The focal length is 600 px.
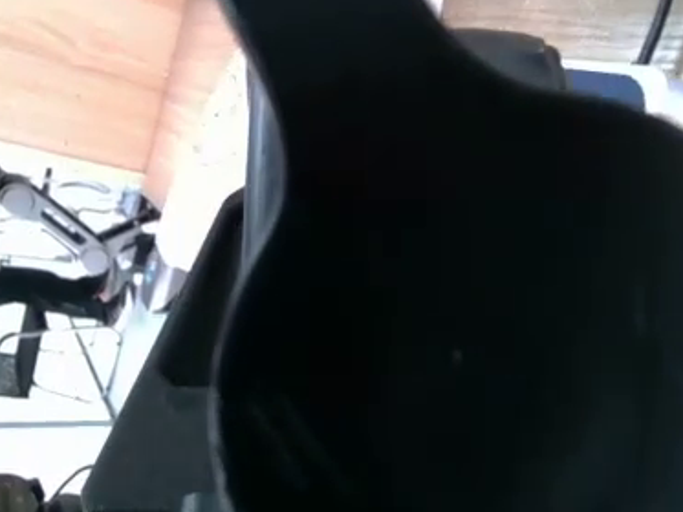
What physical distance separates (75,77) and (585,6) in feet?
2.113

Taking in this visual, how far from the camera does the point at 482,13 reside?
37.4 centimetres

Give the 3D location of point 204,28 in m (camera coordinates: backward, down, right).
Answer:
(-0.737, -0.288, -0.173)

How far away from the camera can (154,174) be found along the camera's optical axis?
806 mm

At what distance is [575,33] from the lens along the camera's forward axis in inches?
12.52

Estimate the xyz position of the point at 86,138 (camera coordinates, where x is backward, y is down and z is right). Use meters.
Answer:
(-0.778, -0.158, -0.340)

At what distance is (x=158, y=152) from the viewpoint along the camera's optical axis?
0.804 meters

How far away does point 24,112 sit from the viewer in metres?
0.731

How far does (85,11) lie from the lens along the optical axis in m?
0.723

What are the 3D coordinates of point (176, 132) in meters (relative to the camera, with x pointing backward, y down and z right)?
(-0.757, -0.160, -0.212)

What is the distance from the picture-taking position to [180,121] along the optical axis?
750mm

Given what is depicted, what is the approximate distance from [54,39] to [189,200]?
15.59 inches

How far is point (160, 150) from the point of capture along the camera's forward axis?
0.798m

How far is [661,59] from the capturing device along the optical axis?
0.277m
